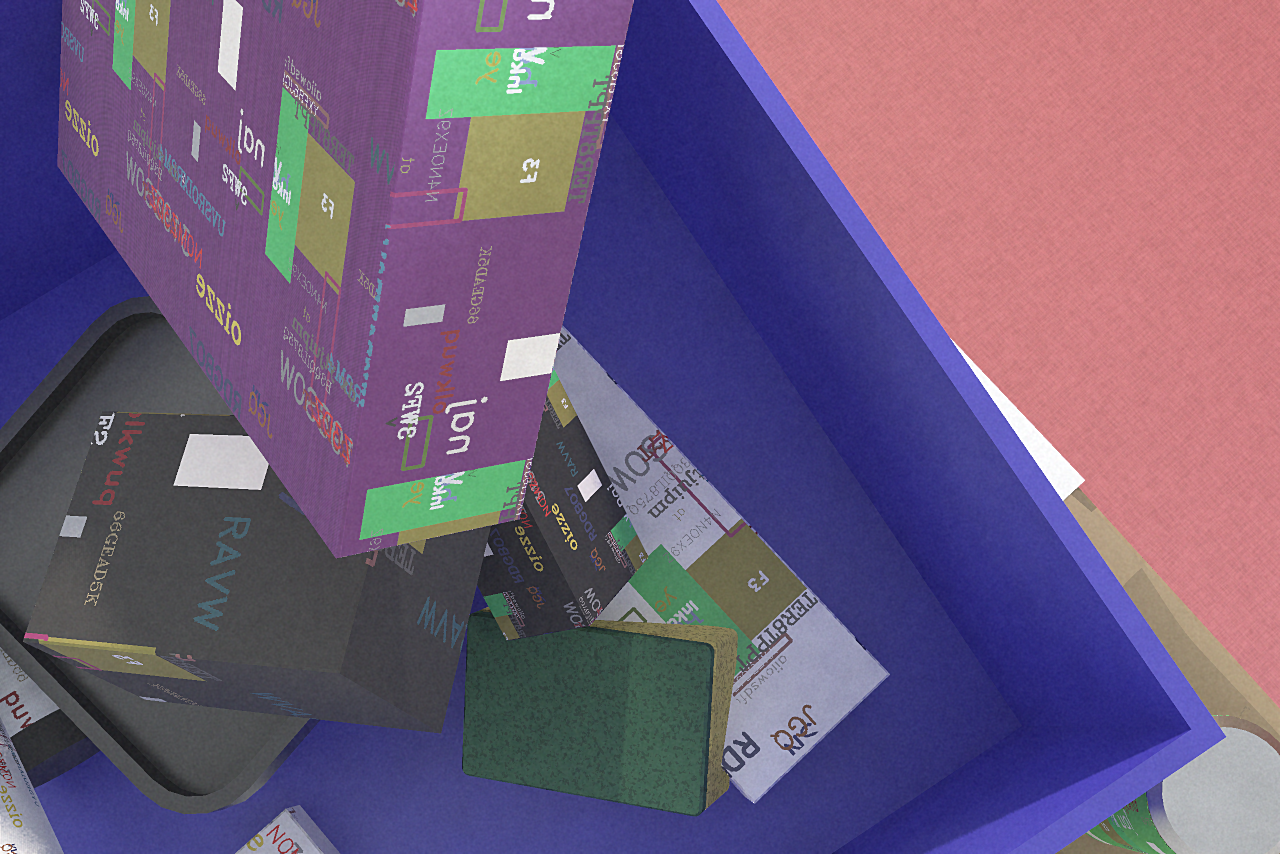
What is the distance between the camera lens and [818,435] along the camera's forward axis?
28.19 inches

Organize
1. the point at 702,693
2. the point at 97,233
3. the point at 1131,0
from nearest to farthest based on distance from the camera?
the point at 702,693 < the point at 97,233 < the point at 1131,0

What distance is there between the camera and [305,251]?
0.407 meters

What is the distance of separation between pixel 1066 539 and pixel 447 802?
0.312m

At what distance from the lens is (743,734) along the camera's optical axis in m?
0.629

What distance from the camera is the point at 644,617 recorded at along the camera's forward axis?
637 millimetres

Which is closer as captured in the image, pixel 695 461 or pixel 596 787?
pixel 596 787

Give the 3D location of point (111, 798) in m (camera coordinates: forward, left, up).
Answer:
(0.690, 0.220, -0.155)

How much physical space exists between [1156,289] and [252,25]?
127.8 cm

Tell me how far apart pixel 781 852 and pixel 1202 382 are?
3.255 feet

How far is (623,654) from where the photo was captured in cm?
61.6

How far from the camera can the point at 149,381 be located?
64.6cm

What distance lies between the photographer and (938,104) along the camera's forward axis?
1582 mm

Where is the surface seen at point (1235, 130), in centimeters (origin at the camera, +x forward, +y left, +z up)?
(157.8, -56.8, 28.3)

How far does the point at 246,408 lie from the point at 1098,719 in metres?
0.310

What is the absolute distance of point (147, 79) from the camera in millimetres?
479

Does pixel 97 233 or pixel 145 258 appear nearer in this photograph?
pixel 145 258

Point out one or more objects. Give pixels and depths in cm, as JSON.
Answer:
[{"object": "sponge", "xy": [602, 711], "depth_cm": 62.1}]
